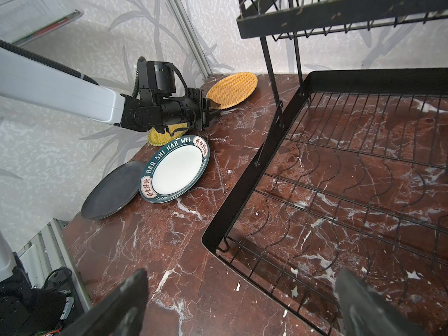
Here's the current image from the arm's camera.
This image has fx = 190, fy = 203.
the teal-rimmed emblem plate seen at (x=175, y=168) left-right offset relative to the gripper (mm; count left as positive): 178
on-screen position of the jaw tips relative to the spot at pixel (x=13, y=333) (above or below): above
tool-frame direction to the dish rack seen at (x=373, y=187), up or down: down
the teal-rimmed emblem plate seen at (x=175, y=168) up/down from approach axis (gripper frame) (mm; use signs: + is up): -135
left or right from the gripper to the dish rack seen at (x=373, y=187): right
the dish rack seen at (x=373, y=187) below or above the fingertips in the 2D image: above
